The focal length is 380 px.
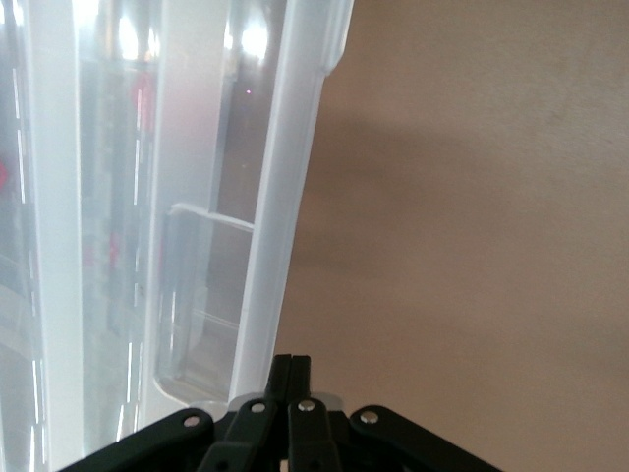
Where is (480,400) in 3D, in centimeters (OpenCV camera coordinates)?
(13.1, 13.1, 30.2)

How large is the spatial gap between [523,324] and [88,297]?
0.30m

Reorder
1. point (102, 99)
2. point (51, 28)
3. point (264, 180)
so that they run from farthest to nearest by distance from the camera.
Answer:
point (102, 99)
point (51, 28)
point (264, 180)

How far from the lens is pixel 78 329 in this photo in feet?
0.74

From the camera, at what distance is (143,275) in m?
0.26

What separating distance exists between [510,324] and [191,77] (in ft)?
0.93

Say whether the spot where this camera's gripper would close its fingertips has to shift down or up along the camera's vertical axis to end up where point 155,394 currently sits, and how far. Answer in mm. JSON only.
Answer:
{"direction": "down", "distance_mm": 48}

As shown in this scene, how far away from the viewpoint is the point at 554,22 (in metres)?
0.23

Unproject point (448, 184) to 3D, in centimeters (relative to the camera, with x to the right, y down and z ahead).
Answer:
(9.3, -3.8, 26.8)

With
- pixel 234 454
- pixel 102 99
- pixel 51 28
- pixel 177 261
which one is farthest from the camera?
pixel 177 261

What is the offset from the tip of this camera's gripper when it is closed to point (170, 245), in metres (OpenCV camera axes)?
(-0.089, -0.054, 0.096)

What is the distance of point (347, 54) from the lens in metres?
0.27

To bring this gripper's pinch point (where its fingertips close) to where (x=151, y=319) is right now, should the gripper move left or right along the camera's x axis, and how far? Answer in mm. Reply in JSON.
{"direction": "left", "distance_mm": 103}

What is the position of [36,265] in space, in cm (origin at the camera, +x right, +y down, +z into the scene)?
(-15.1, 1.5, 20.4)

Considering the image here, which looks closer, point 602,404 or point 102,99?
point 102,99

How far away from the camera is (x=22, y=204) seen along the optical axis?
21.7cm

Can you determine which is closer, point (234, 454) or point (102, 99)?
point (234, 454)

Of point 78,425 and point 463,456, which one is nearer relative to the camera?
point 463,456

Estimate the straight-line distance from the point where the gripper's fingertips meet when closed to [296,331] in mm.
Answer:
179

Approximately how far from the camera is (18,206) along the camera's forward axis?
0.715 ft

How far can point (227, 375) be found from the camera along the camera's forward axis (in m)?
0.26

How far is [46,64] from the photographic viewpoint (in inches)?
7.29

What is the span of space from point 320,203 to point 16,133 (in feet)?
0.64

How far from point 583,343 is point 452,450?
23.2 centimetres

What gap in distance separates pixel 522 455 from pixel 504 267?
0.16 meters

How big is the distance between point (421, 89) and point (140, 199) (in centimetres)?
20.1

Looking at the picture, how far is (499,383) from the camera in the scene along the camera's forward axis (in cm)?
29.3
